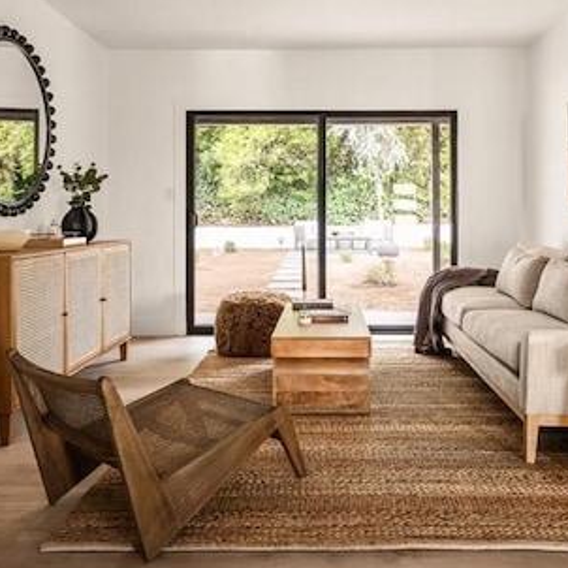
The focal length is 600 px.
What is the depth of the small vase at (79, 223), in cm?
409.4
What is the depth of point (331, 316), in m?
3.453
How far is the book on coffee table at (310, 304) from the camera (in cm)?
382.6
